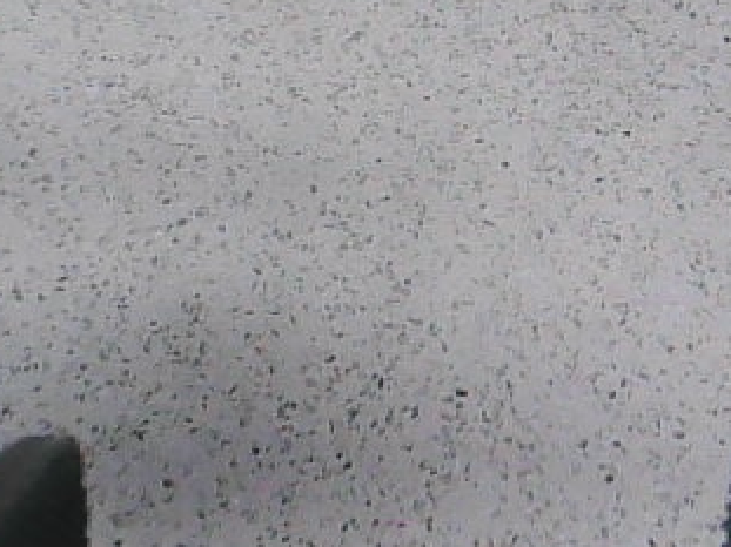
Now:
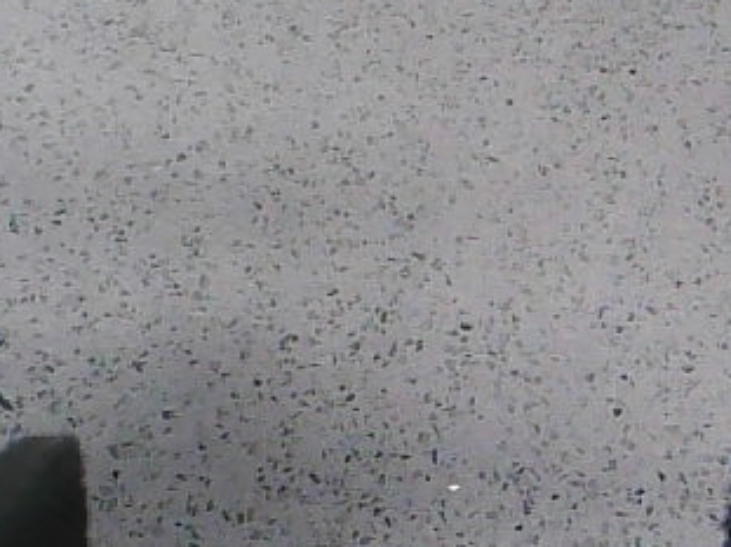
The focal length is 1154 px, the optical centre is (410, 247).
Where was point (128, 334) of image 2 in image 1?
[129, 404]
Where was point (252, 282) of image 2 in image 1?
[251, 351]
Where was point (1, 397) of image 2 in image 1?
hidden
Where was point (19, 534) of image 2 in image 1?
on the gripper
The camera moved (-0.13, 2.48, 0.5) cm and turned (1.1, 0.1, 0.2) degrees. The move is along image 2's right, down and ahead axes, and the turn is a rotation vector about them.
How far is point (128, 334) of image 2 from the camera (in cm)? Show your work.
Same point in image 1: (129, 404)
Lens distortion: small
Without the rotation = (129, 404) rotated by (-1.1, -0.1, -0.2) degrees = (127, 428)
Parallax in y = 428 - 334 = 94 px
Pixels from centre = 428 - 247 = 181 px
Depth = (focal length · move down - pixels from centre · move ahead) / parallax = (1154 · 2.48 - 181 · 0.5) / 94 = (2861.92 - 90.5) / 94 = 2771.42 / 94 = 29.5 cm
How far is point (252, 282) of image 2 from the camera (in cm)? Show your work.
Same point in image 1: (251, 351)
Lens distortion: small
Without the rotation = (251, 351) rotated by (-1.1, -0.1, -0.2) degrees = (249, 374)
Parallax in y = 374 - 282 = 92 px
Pixels from centre = 374 - 247 = 127 px
Depth = (focal length · move down - pixels from centre · move ahead) / parallax = (1154 · 2.48 - 127 · 0.5) / 92 = (2861.92 - 63.5) / 92 = 2798.42 / 92 = 30.4 cm
